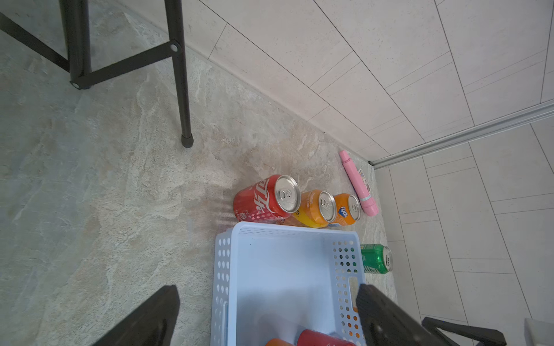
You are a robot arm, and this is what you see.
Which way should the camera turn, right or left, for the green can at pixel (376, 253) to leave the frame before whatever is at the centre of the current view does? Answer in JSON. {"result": "left"}
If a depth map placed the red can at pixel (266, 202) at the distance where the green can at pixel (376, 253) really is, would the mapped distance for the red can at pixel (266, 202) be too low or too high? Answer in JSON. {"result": "too high"}
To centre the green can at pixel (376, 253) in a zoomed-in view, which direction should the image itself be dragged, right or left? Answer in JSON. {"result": "left"}
